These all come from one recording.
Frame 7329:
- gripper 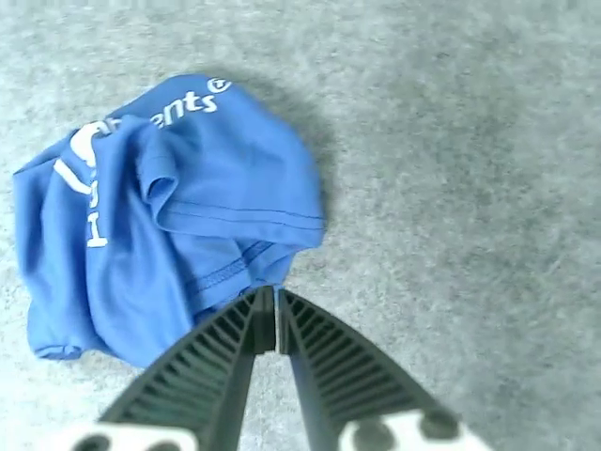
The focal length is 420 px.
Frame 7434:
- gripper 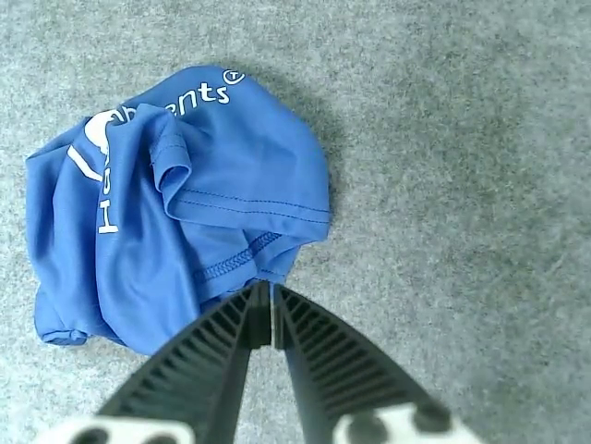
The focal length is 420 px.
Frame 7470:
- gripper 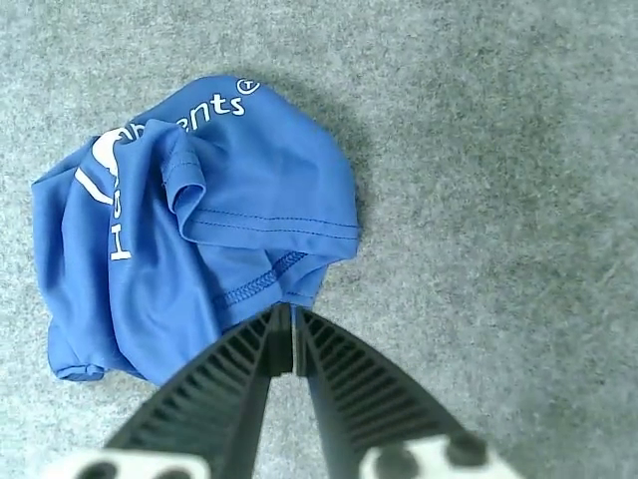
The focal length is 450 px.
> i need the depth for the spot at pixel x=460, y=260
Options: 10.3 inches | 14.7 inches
10.3 inches
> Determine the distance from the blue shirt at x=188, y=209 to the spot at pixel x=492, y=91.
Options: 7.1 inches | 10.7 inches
7.1 inches
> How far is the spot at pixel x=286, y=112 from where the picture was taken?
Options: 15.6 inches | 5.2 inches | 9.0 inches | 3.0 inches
9.0 inches
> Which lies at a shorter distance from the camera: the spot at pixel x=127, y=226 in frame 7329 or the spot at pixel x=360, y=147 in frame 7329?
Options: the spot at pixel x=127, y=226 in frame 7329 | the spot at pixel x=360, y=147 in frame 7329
the spot at pixel x=127, y=226 in frame 7329
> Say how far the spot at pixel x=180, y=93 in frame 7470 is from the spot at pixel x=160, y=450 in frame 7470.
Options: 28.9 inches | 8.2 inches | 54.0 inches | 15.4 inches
8.2 inches
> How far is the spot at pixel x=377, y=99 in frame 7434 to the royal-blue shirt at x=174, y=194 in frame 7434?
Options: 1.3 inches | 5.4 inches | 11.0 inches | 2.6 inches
5.4 inches
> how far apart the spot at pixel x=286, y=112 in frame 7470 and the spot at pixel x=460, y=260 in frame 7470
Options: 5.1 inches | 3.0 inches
5.1 inches
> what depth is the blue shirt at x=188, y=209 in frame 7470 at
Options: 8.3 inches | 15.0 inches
8.3 inches
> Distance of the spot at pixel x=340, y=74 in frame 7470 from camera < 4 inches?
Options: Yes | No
No
